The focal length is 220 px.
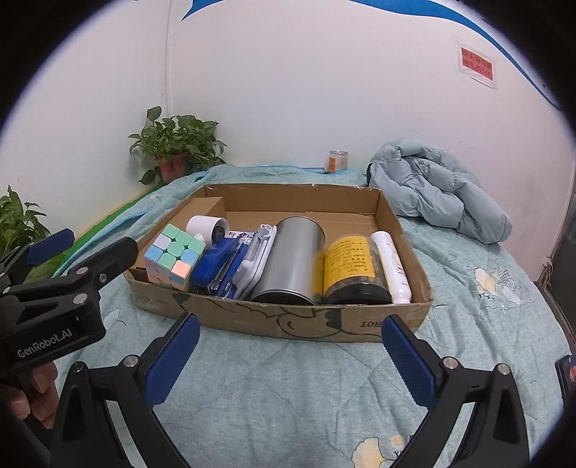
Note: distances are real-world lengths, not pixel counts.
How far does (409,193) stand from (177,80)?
1139 mm

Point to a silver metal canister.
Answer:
(293, 259)

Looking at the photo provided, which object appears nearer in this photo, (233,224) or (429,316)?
(429,316)

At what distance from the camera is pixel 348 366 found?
21.4cm

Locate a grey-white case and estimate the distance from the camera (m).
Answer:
(260, 252), 0.264 m

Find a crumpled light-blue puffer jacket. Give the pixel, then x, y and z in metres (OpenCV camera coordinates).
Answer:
(439, 191), at (0.387, -0.145, 0.462)

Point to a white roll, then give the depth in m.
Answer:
[208, 226], 0.320 m

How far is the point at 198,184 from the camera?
72.9 centimetres

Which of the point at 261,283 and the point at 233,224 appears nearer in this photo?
the point at 261,283

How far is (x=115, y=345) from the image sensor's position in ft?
0.719

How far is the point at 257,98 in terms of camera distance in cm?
81.6

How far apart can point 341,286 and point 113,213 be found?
923 millimetres

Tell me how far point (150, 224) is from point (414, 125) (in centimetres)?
110.3

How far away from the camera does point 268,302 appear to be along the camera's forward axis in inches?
8.75

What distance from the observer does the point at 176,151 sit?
813mm

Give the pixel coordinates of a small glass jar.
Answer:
[337,161]

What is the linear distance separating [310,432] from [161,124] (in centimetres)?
107.3

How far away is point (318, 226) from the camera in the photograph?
33.6 centimetres

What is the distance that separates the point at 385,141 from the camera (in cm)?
85.0

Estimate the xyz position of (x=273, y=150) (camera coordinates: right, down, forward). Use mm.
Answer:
(-72, -445, 946)

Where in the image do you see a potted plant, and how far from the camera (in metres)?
(176, 148), 0.712 metres

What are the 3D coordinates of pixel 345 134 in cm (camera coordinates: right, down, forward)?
(24.8, -49.7, 86.5)

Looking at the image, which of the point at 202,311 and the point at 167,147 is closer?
the point at 202,311
